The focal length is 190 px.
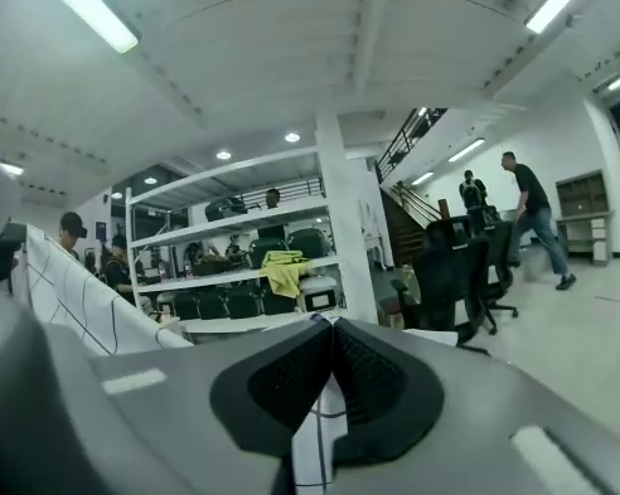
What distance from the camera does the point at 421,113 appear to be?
3435 millimetres

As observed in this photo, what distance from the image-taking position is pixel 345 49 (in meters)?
1.191

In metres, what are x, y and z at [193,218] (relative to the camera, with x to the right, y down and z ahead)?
(-4.595, -1.039, 6.944)

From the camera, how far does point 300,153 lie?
134.8 cm

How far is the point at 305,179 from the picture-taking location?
195.8 cm

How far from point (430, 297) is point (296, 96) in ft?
7.715

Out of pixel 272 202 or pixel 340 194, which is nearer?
pixel 340 194

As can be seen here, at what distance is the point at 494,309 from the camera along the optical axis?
4.531 ft

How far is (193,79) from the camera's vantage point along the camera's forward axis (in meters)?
1.297

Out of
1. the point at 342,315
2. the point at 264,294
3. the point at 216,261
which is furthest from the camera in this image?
the point at 216,261

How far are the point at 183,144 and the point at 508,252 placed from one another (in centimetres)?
370.9

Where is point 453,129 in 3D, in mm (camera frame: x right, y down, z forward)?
(2684, -2224, 2572)

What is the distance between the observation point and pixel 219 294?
1601 millimetres

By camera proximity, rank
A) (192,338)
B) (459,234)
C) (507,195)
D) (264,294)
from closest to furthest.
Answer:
(459,234)
(264,294)
(192,338)
(507,195)

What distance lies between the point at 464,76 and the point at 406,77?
824 millimetres

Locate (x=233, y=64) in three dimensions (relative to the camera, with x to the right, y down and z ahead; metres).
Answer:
(-0.765, -1.629, 1.246)

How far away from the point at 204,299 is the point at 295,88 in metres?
2.319

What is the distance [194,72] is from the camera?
1.216m

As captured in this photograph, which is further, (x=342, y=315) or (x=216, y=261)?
(x=216, y=261)

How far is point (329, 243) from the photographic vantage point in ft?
5.173

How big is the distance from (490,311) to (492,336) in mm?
474

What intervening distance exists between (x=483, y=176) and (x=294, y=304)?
4745 millimetres

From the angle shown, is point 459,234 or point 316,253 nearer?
point 459,234
